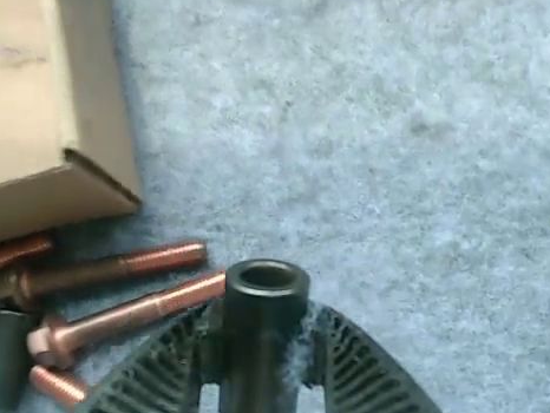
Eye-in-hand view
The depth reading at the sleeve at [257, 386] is 113 mm.
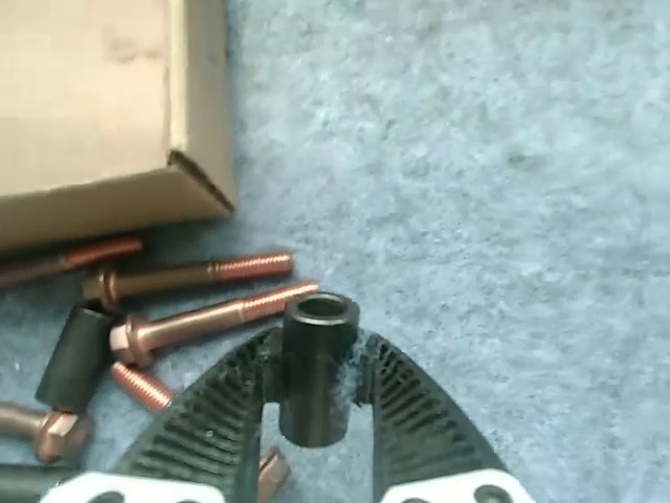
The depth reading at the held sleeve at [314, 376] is 111 mm.
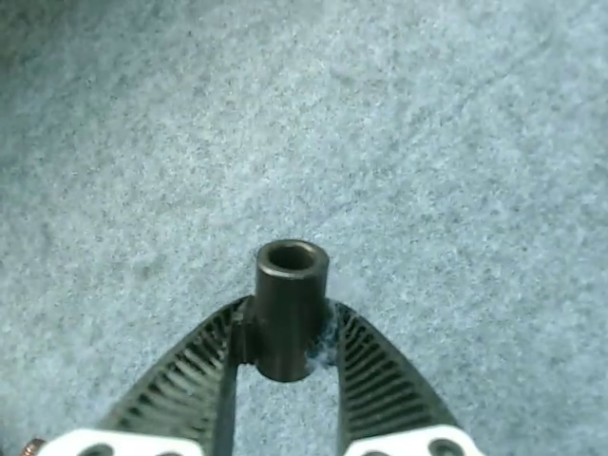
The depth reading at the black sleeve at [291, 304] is 106 mm.
